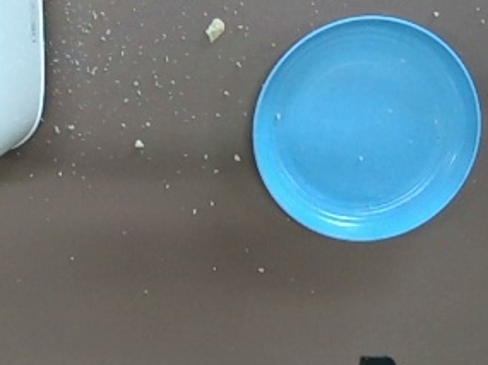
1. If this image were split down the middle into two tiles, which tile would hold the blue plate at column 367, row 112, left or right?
Right.
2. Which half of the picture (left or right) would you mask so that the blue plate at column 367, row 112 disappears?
Right.
